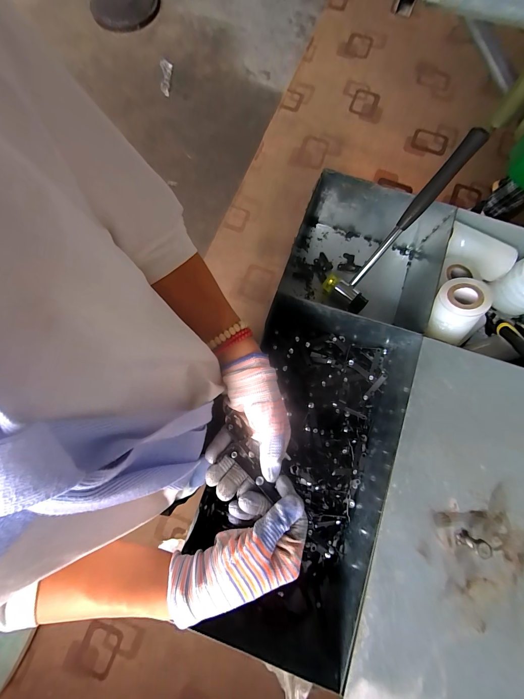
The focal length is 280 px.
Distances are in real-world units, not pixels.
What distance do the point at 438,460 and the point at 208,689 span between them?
143.2 centimetres

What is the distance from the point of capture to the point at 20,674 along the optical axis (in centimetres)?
107.4

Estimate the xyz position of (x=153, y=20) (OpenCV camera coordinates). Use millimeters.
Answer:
(-602, -1828, 1577)

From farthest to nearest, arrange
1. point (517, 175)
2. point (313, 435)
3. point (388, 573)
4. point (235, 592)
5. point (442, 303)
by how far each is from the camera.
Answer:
1. point (517, 175)
2. point (313, 435)
3. point (442, 303)
4. point (388, 573)
5. point (235, 592)

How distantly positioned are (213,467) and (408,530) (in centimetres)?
23.1

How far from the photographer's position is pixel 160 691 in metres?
1.092

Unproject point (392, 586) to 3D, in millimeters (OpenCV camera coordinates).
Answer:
(142, 258, 309)

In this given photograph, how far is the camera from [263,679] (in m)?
1.060

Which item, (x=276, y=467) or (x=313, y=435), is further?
(x=313, y=435)

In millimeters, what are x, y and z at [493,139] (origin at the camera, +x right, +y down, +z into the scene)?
(1011, -917, 1240)

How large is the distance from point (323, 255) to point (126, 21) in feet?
7.428

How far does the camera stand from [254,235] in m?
1.424

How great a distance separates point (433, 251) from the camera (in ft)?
1.651

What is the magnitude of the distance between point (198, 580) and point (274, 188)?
163.6 cm

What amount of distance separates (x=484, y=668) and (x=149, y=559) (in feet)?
1.181

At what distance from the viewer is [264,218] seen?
1.447 m

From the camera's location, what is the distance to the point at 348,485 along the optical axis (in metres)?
0.406

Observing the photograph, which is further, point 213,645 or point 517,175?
point 213,645

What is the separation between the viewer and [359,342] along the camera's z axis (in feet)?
1.532

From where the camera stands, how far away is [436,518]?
0.319 metres

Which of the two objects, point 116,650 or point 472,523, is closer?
point 472,523

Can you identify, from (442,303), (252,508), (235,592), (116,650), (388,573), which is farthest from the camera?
(116,650)

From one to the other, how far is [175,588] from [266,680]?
4.358 feet
